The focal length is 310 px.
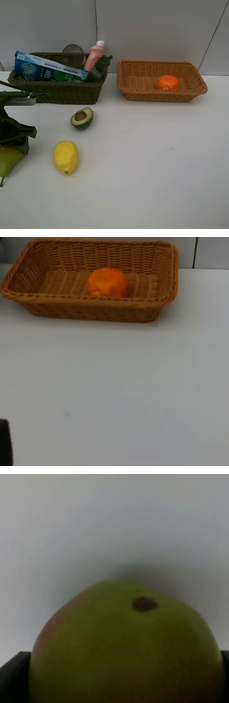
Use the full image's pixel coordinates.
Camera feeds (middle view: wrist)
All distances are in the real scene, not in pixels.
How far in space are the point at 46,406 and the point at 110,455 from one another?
0.388 ft

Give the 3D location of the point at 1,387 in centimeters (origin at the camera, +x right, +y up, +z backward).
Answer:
(-16.8, -5.3, -47.7)

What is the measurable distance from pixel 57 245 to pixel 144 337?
271 mm

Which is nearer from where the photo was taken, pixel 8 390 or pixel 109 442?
pixel 109 442

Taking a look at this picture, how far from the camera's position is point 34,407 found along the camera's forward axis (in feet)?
1.468

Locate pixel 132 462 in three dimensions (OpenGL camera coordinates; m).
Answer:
(0.022, -0.135, -0.385)

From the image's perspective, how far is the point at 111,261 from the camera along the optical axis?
2.102 ft

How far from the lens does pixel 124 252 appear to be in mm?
626

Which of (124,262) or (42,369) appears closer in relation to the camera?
(42,369)

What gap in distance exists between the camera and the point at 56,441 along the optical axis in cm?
41.0

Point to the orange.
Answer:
[108,282]

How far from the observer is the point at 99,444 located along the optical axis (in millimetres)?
403

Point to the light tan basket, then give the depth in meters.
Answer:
(86, 310), 0.539 meters

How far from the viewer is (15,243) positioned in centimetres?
67.8

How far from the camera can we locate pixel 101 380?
1.559ft

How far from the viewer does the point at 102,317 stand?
1.828 feet

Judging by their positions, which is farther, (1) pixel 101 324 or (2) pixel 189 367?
(1) pixel 101 324

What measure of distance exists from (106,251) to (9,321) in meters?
0.232

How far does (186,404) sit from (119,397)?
96 mm
